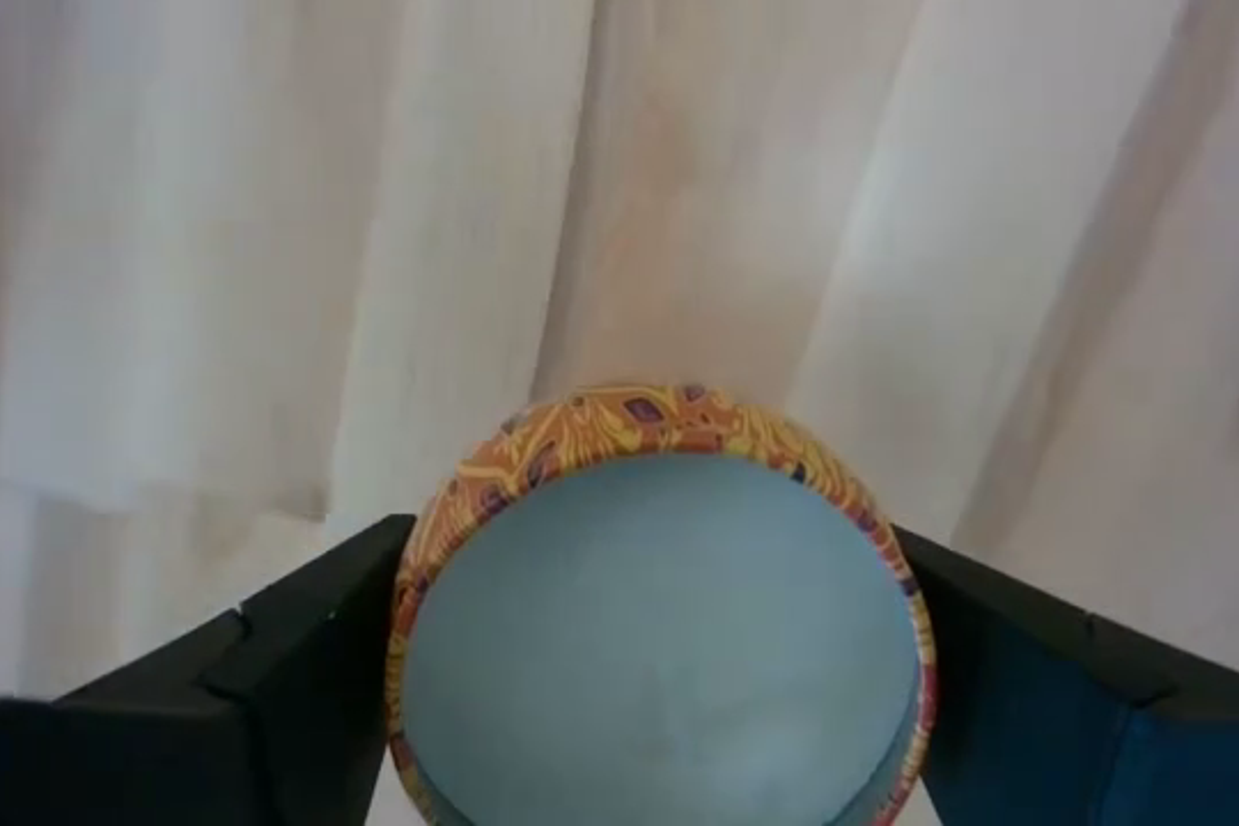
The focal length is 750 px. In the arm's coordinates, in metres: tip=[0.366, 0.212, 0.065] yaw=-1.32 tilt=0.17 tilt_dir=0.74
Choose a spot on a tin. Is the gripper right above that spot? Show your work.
Tin: at (661, 618)
Going straight down, the gripper lands at: (639, 550)
Gap right in the picture ≈ 0.002 m
Gap up in the picture ≈ 0.001 m
Picture right, in the arm's axes = (cos(yaw), sin(yaw)) = (cos(-1.32), sin(-1.32)) = (0.248, -0.969)
Picture up, in the arm's axes = (-sin(yaw), cos(yaw)) = (0.969, 0.248)
Move = gap right × picture right + gap up × picture up = 0.002 × (0.248, -0.969) + 0.001 × (0.969, 0.248) = (0.001, -0.002) m
New position = tip + move = (0.366, 0.212) + (0.001, -0.002) = (0.367, 0.210) m
Length of the move = √(0.001² + (-0.002)²) = 0.002 m
Lined up (within 0.02 m)? 0.002 < 0.02, so yes
